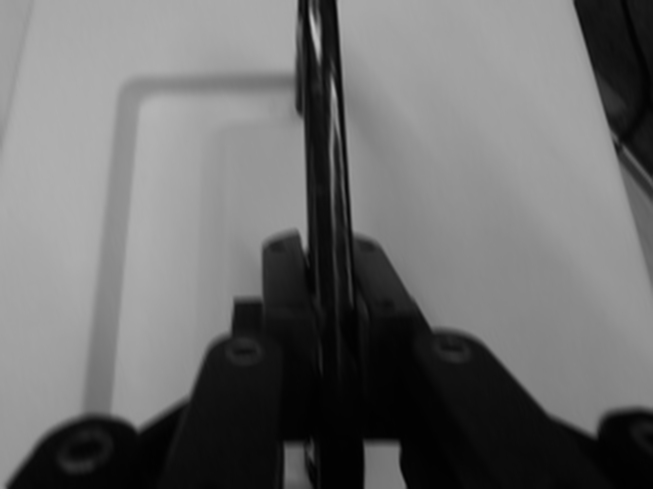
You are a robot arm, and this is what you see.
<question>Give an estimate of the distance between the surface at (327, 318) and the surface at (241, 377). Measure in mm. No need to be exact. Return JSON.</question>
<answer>{"estimate_mm": 22}</answer>
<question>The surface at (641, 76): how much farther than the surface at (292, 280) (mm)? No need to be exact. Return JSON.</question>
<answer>{"estimate_mm": 1210}</answer>
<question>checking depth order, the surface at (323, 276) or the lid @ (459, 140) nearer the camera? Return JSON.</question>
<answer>{"estimate": "surface at (323, 276)"}</answer>
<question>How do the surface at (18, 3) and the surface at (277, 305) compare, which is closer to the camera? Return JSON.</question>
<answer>{"estimate": "surface at (277, 305)"}</answer>
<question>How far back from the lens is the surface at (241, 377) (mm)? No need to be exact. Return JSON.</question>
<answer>{"estimate_mm": 65}</answer>
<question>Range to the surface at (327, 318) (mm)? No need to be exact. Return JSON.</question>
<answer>{"estimate_mm": 83}</answer>
